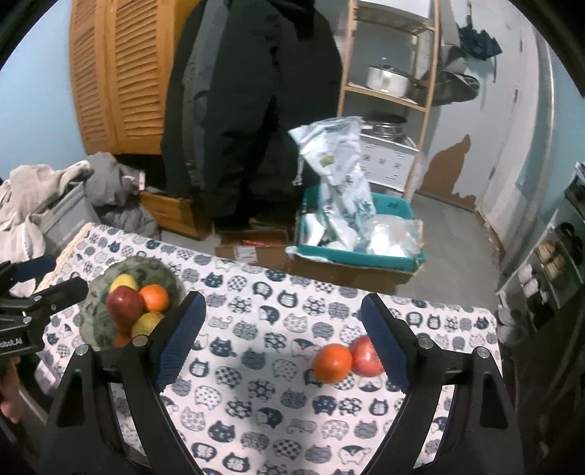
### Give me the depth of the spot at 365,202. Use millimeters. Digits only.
648

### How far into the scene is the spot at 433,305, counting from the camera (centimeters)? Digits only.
38.2

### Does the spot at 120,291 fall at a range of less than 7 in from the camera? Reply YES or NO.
NO

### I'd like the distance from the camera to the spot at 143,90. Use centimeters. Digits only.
55.6

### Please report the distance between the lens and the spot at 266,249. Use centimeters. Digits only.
79.5

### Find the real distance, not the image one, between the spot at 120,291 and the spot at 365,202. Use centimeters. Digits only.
65.6

